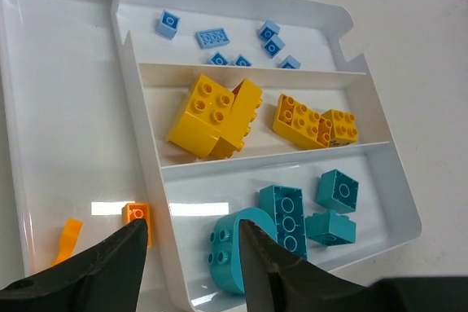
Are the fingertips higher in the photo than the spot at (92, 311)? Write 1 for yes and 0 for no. 1
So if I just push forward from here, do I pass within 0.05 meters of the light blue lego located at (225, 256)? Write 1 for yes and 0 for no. 0
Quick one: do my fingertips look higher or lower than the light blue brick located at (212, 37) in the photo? lower
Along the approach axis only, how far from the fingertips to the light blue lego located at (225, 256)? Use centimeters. about 2.4 centimeters
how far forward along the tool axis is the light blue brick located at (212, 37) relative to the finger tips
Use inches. about 8.5 inches
